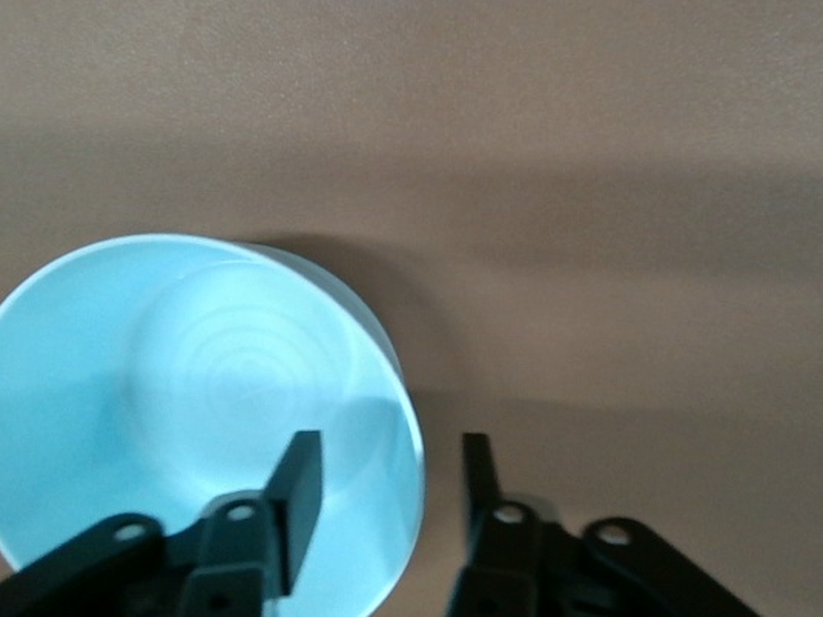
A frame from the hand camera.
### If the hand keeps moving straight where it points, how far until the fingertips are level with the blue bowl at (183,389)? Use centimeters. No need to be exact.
~2 cm

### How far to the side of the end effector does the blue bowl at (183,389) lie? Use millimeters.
67 mm to the left

